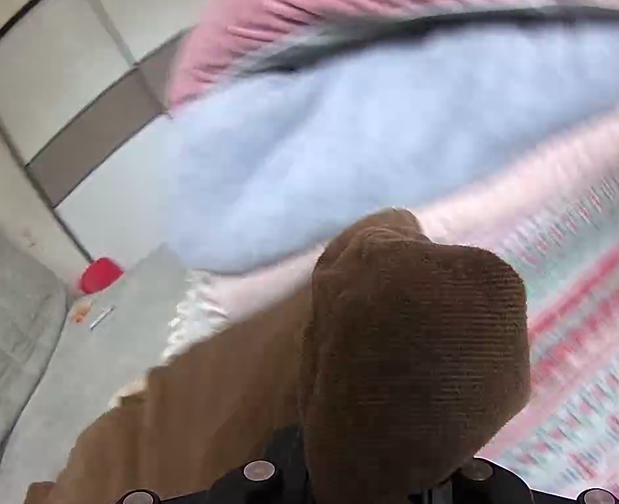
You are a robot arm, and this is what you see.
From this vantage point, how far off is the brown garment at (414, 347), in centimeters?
About 6.4 centimeters.

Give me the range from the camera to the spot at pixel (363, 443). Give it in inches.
About 2.6 inches.

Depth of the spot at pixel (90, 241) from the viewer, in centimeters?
About 205.8 centimeters.

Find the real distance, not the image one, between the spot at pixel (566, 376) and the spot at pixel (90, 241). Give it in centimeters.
About 234.9 centimeters.

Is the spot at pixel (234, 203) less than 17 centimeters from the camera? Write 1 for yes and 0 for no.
0

